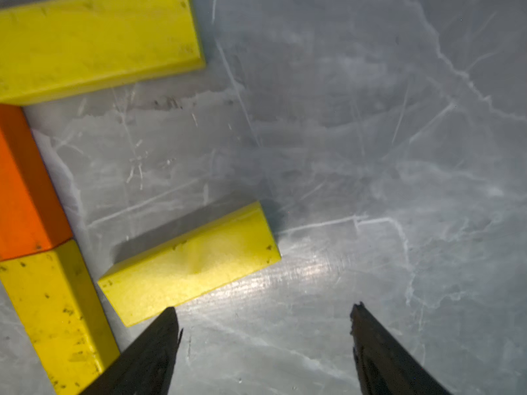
Measured along its longest side, the yellow block located at (229, 249) is about 89 mm.
The yellow block located at (229, 249) measures 31 mm across.
The estimated depth of the orange block located at (5, 191) from the camera is 100 mm.
